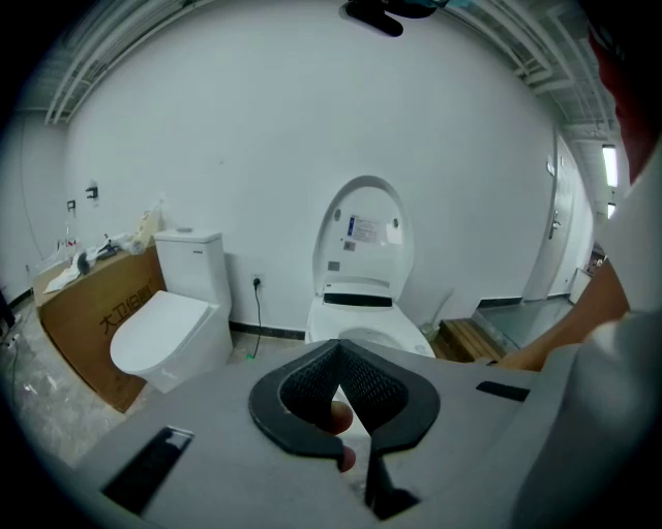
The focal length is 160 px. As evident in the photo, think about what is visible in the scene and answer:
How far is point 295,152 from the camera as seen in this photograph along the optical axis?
0.606 metres

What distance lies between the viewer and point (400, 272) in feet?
2.226

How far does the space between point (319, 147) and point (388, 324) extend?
0.821 metres

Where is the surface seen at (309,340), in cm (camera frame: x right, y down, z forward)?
(-8.3, 27.1, 51.6)

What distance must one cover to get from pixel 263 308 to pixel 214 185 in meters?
0.742

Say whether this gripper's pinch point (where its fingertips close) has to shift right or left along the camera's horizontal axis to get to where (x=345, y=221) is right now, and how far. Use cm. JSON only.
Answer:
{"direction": "right", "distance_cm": 4.6}

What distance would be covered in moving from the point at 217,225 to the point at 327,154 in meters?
0.659

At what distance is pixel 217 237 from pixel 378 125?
892 mm

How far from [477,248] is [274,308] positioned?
1362mm

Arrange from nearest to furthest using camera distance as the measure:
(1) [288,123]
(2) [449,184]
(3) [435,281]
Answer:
(1) [288,123] → (2) [449,184] → (3) [435,281]

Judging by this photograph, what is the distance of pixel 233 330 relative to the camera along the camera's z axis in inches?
37.01

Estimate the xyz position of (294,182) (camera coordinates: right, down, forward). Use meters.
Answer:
(-0.179, -0.375, 0.655)

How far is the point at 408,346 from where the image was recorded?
492 mm

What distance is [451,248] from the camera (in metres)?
0.803

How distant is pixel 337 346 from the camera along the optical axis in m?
0.098

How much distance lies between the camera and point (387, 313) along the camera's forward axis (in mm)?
626

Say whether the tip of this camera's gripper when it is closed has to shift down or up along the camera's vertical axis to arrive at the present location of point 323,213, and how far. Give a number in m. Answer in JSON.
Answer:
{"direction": "up", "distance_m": 0.291}

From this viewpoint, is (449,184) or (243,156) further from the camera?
(449,184)

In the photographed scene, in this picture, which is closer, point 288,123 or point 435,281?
point 288,123

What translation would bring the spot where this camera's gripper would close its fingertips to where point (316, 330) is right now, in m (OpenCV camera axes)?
(-0.070, 0.184, 0.420)

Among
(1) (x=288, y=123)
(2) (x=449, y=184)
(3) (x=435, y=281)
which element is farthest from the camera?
(3) (x=435, y=281)

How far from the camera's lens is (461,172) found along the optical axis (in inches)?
25.50

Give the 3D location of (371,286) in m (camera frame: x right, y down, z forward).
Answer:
(0.179, 0.106, 0.709)

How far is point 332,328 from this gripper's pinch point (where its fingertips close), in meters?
0.474

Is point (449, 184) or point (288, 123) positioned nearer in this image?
point (288, 123)

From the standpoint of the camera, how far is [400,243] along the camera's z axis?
67.4 cm

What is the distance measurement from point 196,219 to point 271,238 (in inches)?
18.43
